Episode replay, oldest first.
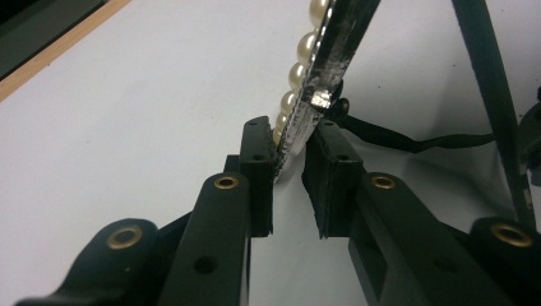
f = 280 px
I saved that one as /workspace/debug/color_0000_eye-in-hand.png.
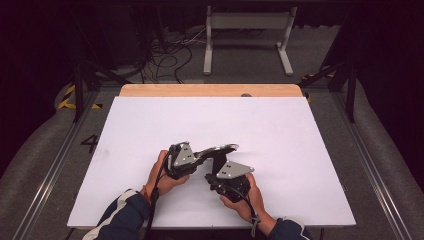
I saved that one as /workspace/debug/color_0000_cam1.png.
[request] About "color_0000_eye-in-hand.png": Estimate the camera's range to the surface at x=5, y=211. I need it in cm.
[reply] around 18.6 centimeters
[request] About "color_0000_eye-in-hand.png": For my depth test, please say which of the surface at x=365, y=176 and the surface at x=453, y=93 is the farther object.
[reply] the surface at x=453, y=93
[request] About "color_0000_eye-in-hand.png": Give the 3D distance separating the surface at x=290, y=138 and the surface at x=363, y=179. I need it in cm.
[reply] around 2.6 centimeters
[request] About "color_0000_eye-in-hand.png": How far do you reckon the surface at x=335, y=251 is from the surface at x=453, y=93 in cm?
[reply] around 11.8 centimeters
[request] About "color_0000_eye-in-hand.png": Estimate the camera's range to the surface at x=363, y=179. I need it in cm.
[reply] around 7.9 centimeters
